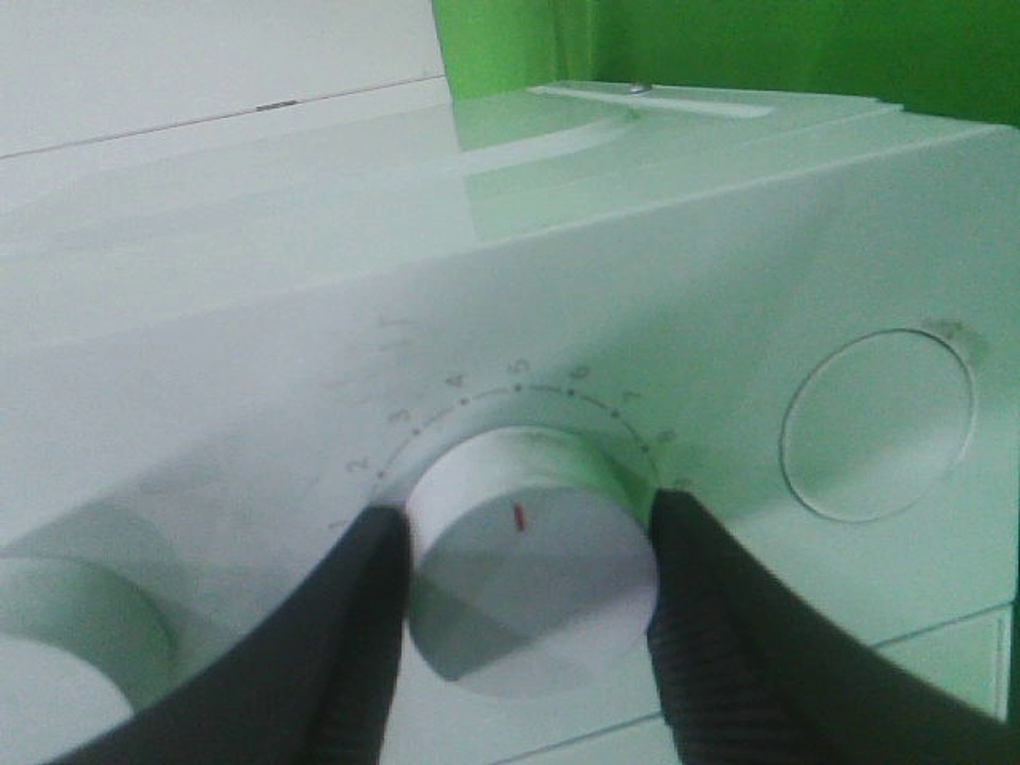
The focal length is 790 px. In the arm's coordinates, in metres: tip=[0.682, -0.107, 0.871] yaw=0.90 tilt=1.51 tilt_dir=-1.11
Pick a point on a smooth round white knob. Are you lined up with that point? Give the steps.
Smooth round white knob: at (525, 600)
Where the gripper would land if lowered vertically: (511, 561)
Offset right in the picture ≈ 0.004 m
Offset up in the picture ≈ 0.010 m, after correcting for the viewing angle (in raw pixels, the point is below the landing spot)
Picture right, in the arm's axes = (cos(yaw), sin(yaw)) = (cos(0.90), sin(0.90)) = (0.622, 0.783)
Picture up, in the arm's axes = (-sin(yaw), cos(yaw)) = (-0.783, 0.622)
Move = offset right · picture right + offset up · picture up = 0.004 · (0.622, 0.783) + 0.010 · (-0.783, 0.622) = (-0.005, 0.009) m
Target = tip + move = (0.682, -0.107) + (-0.005, 0.009) = (0.677, -0.098) m
Length of the move = √((-0.005)² + 0.009²) = 0.010 m
Lined up (within 0.02 m)? 0.010 < 0.02, so yes
